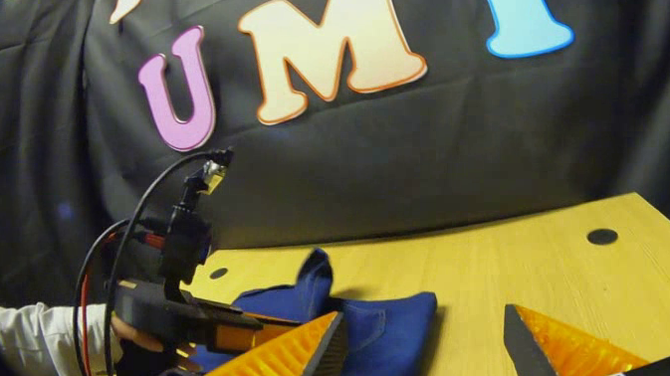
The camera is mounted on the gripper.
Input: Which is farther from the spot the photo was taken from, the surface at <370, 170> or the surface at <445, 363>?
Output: The surface at <370, 170>.
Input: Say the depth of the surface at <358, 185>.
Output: 0.673 metres.
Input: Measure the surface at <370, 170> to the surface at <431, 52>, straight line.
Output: 0.293 metres.
